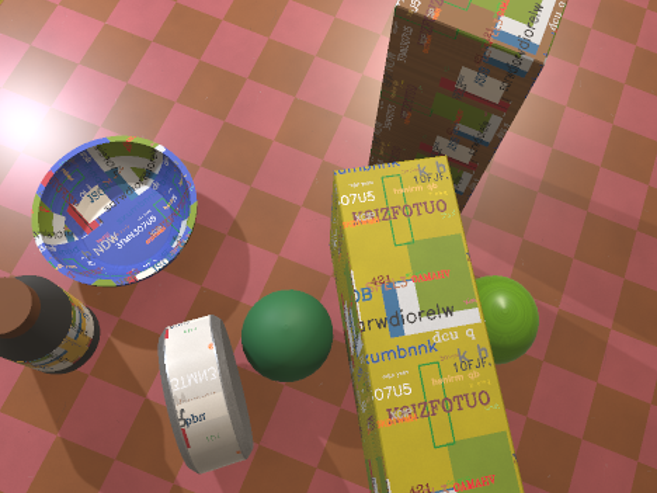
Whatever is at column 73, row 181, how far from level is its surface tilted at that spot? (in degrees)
60
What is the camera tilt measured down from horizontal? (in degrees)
74
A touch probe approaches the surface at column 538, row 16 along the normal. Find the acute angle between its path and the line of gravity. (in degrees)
0
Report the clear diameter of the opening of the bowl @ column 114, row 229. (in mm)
93
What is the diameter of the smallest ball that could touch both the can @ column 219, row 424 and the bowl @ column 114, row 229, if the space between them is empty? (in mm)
36
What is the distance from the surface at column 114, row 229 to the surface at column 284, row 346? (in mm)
152
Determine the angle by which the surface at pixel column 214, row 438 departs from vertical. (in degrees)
47
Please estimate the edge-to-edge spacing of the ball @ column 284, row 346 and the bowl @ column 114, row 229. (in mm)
57
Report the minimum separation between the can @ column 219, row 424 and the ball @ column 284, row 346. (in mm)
7
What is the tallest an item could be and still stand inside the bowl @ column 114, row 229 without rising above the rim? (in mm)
31
